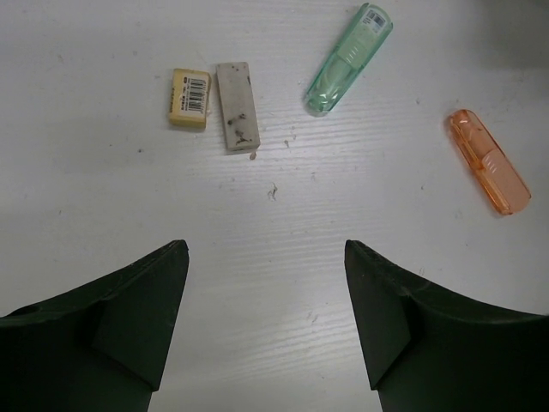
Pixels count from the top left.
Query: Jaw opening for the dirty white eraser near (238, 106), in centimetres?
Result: 2.0 cm
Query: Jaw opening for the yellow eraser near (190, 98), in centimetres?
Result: 2.2 cm
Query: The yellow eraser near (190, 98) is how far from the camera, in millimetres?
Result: 203 mm
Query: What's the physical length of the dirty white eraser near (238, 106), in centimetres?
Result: 5.7 cm
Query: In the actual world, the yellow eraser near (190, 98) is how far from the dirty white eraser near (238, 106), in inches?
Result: 1.2 in
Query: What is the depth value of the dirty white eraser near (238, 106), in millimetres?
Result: 210 mm
